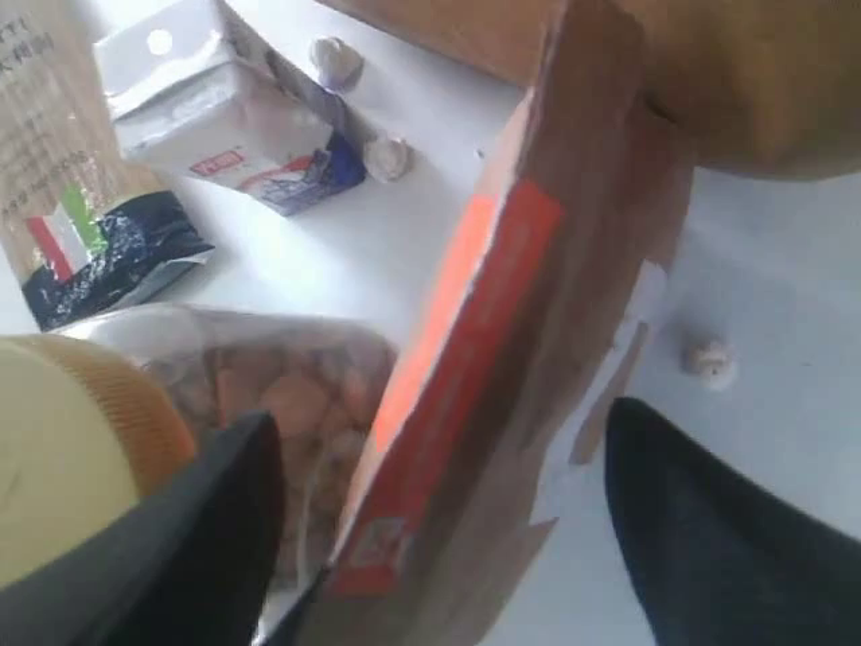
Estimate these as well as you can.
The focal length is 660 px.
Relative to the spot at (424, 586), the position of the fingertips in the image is higher.
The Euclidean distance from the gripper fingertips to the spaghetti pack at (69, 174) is 25.2 cm.
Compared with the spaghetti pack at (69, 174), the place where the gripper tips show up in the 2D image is lower.
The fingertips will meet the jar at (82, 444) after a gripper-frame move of 6.3 cm to the left, 0.3 cm up and 0.5 cm forward.
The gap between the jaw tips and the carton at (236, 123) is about 12.1 cm.
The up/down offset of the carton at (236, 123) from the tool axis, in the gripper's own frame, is 5.1 cm up.
